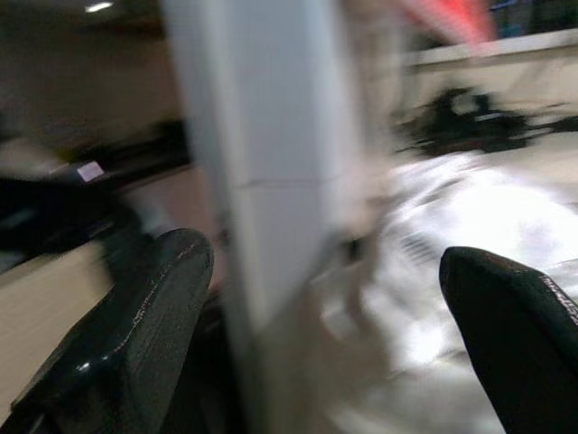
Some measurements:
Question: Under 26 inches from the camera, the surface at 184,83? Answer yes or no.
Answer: yes

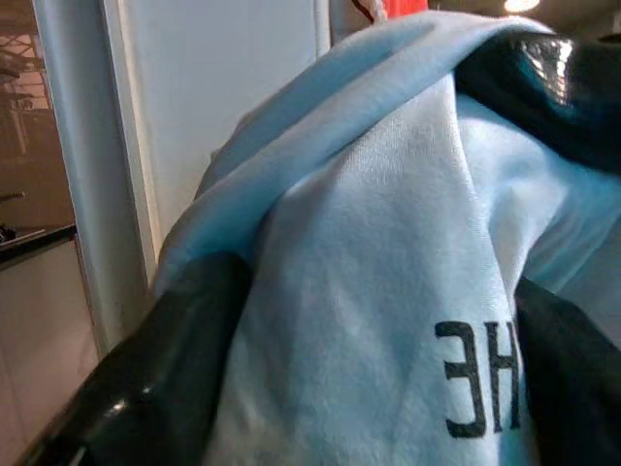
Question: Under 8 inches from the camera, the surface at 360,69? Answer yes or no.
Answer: yes

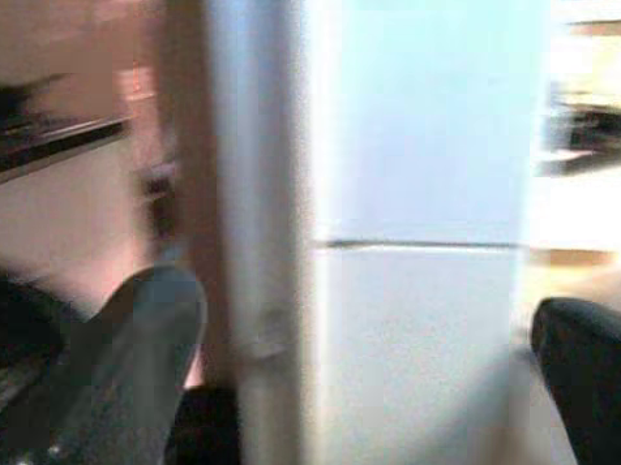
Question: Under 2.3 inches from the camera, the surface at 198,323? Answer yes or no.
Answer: no

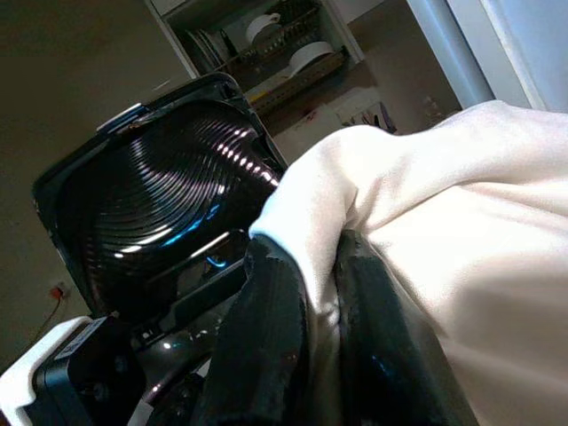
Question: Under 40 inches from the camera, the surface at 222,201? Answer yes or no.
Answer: yes

